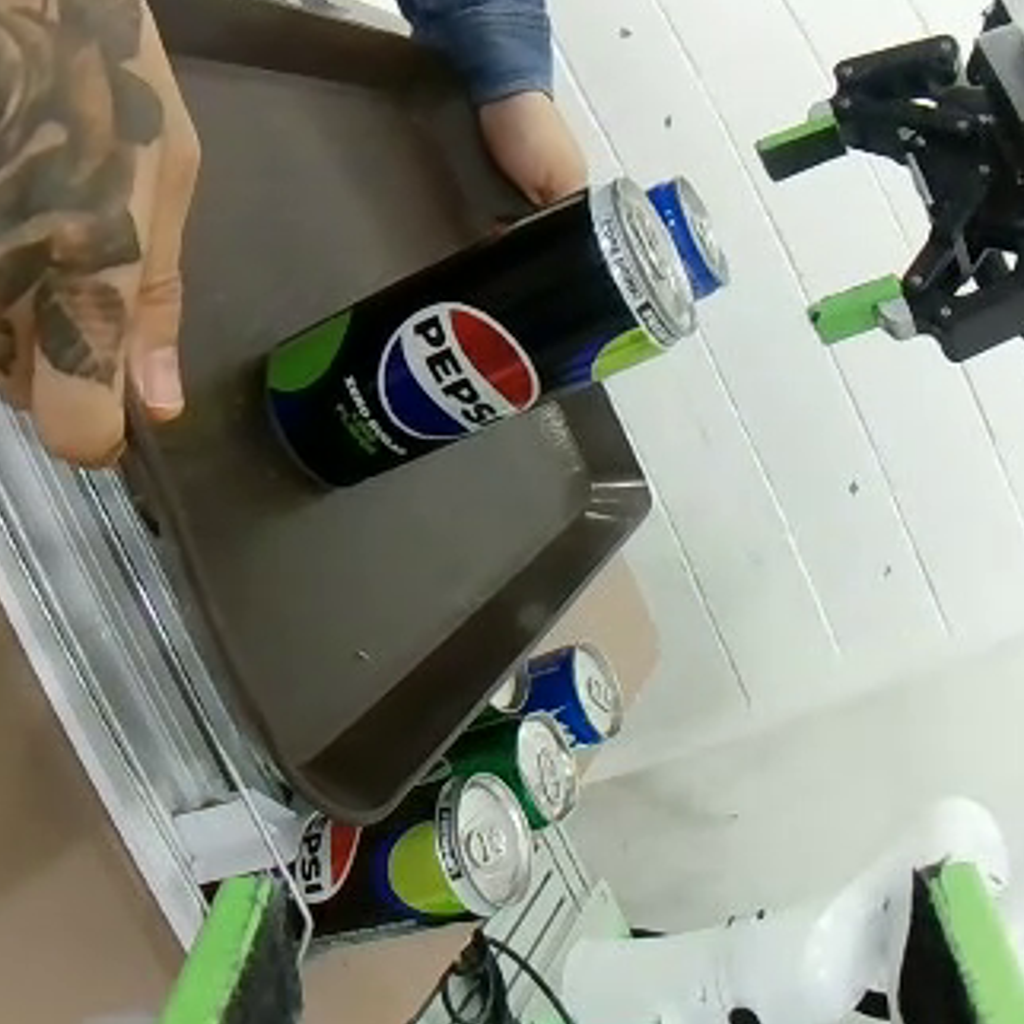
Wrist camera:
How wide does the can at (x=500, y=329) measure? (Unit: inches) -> 2.2 in wide.
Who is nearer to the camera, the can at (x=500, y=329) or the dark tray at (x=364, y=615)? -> The can, it seems.
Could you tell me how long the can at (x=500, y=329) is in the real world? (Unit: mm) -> It measures roughly 150 mm.
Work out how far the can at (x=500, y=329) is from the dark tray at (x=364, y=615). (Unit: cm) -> They're about 12.3 cm apart.
